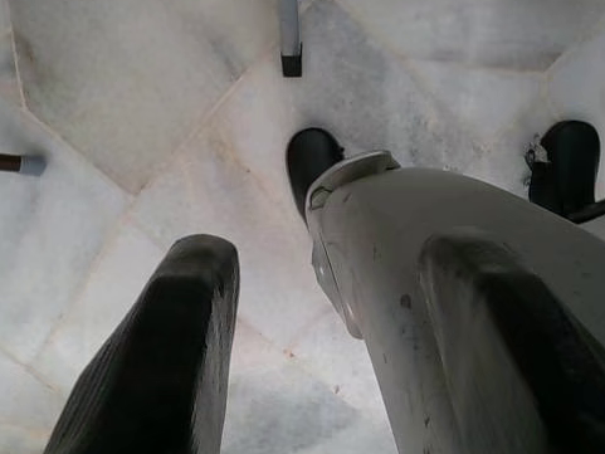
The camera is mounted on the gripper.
**Question:** If I'm looking through this camera, how far away is the spot at (284, 130)?
**Answer:** about 608 millimeters

**Question:** distance camera the spot at (297, 347)
**Answer:** about 661 millimeters

**Question:** Looking at this photo, what's the depth of the spot at (161, 149)?
**Answer:** about 617 millimeters

**Question:** In this picture, how far from the camera is the spot at (449, 343)?
**Answer:** about 92 millimeters

